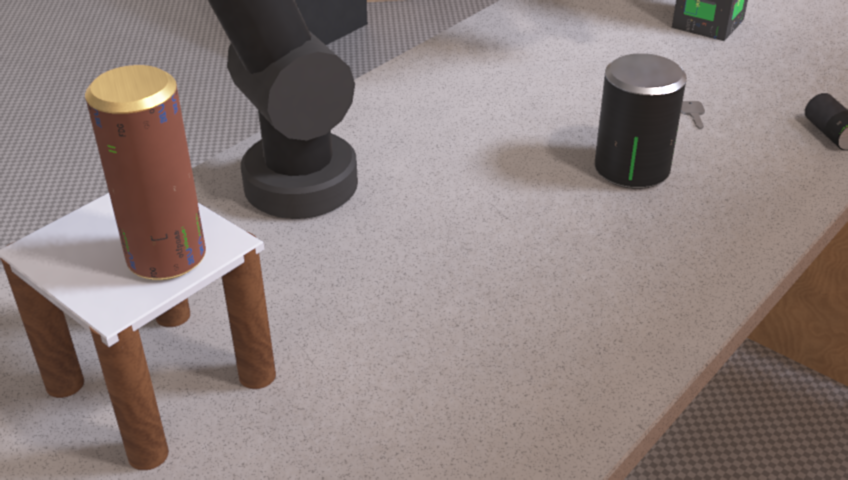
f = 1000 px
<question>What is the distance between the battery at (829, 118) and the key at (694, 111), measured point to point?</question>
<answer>0.134 meters</answer>
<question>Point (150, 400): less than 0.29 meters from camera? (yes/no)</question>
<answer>No</answer>
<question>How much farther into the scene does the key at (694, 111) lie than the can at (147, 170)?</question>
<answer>0.466 meters</answer>
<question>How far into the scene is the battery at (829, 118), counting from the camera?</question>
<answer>1.012 meters</answer>
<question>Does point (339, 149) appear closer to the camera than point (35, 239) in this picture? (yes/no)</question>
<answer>No</answer>
